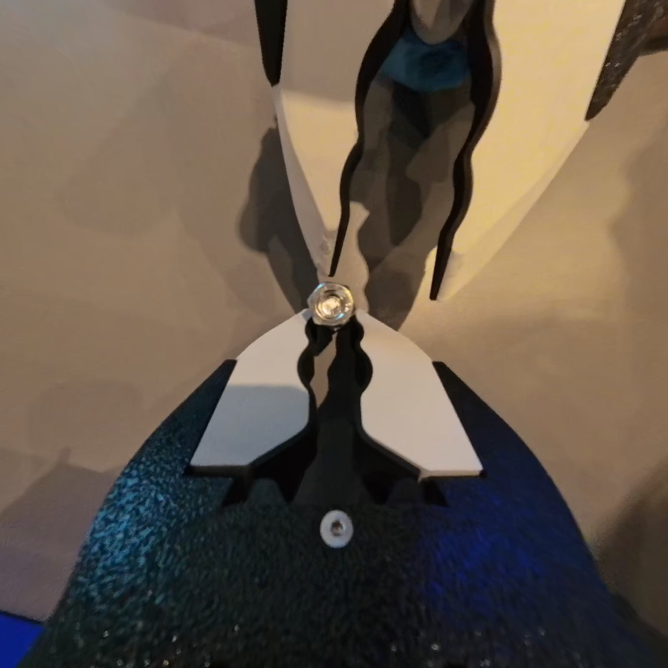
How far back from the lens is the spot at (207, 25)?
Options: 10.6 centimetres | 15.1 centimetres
15.1 centimetres
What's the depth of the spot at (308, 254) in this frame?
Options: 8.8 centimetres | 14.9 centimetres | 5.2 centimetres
14.9 centimetres
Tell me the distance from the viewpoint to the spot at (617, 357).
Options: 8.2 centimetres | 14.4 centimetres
14.4 centimetres
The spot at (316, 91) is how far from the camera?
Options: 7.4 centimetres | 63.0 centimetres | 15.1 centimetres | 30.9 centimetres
7.4 centimetres
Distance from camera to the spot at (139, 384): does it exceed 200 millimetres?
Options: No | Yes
No
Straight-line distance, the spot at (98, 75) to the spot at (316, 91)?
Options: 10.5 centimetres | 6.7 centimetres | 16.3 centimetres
16.3 centimetres
